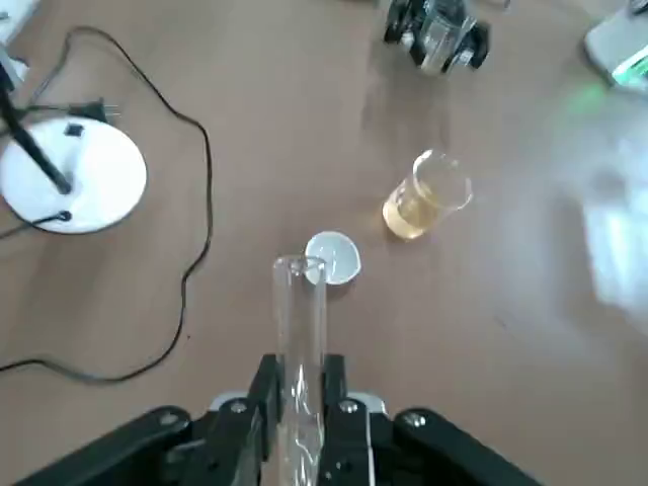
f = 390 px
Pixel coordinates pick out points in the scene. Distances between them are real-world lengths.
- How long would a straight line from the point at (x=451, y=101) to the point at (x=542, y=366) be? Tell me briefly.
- Somewhere around 43.9 centimetres.
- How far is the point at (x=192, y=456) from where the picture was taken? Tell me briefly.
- The depth is 8.2 centimetres.
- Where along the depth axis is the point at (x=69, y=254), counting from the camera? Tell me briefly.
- The point at (x=69, y=254) sits about 40.5 centimetres away.
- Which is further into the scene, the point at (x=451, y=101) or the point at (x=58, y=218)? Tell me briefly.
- The point at (x=451, y=101) is deeper.
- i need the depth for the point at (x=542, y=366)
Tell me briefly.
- 53.0 centimetres.
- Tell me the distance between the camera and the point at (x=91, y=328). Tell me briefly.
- 38.7 centimetres.
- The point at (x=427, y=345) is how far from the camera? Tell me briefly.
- Estimated at 48.9 centimetres.
